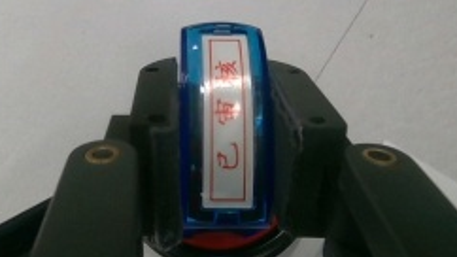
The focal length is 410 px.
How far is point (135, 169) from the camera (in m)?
0.076
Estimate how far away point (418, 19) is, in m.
0.171
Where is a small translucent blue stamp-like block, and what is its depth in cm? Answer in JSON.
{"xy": [225, 89], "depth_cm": 10.2}
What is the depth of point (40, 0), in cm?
17.3
